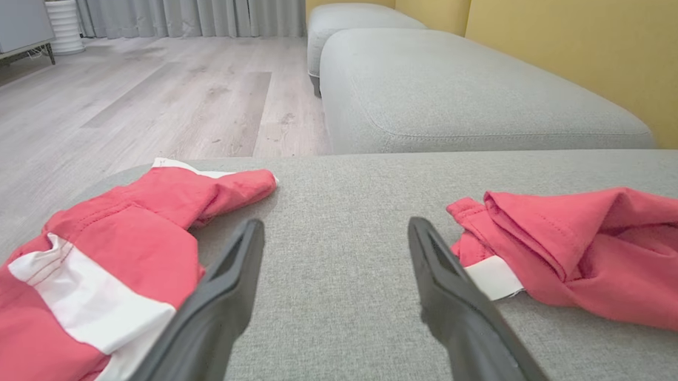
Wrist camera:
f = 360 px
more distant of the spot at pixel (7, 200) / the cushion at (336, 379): spot at pixel (7, 200)
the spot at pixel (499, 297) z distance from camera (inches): 8.9
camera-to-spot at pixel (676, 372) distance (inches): 7.4
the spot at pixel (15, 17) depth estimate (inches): 79.8
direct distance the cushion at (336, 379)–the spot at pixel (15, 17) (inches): 112.5
